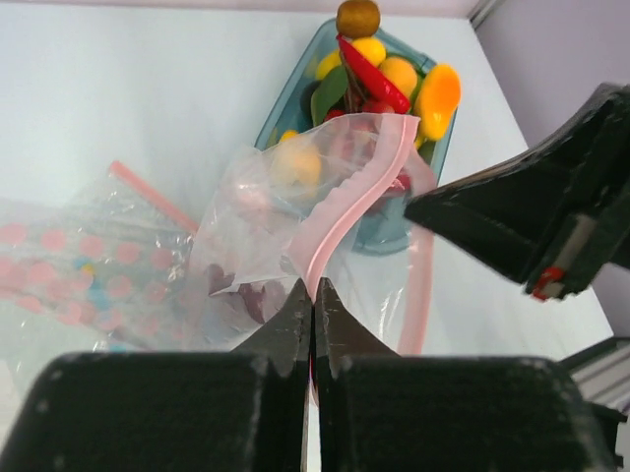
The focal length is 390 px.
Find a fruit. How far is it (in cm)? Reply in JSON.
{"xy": [357, 15], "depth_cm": 55.2}
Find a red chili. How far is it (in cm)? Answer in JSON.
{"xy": [384, 90], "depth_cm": 53.0}
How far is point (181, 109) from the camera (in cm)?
54.0
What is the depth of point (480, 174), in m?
0.199
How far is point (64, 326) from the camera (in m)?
0.413
